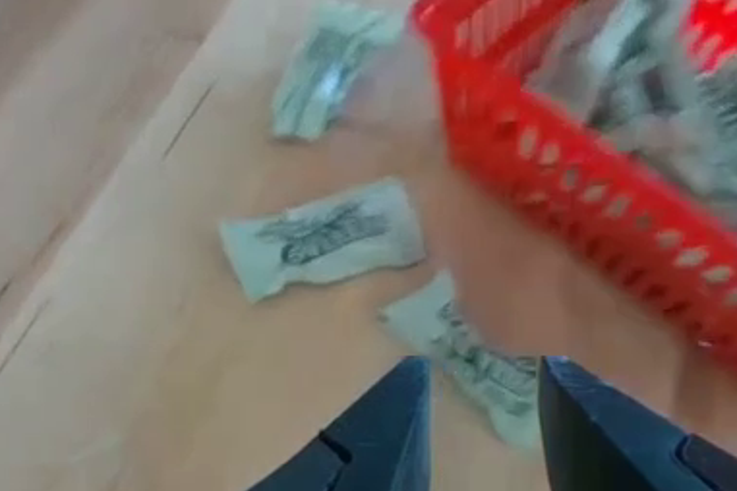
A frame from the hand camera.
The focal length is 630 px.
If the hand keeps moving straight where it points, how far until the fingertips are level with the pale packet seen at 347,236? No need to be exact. Approx. 7cm
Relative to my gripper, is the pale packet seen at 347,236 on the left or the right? Left
